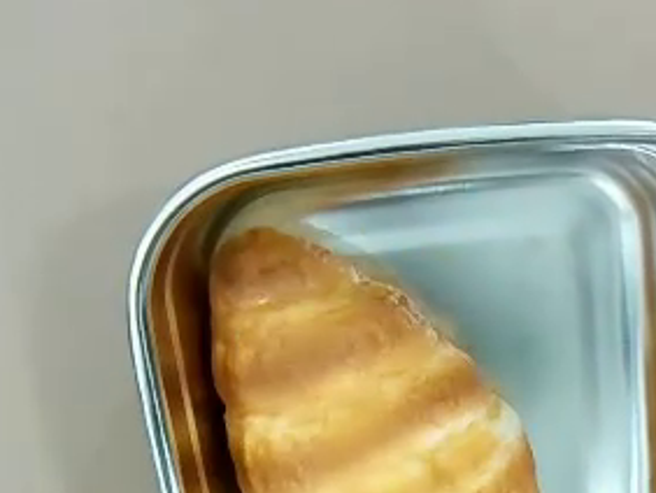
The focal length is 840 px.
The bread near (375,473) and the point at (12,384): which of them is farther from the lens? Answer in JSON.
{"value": "point at (12,384)"}
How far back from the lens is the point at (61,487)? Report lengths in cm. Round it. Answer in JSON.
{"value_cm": 23}
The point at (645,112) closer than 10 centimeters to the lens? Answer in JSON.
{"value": false}
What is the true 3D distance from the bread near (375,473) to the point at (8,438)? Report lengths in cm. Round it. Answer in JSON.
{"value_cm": 12}
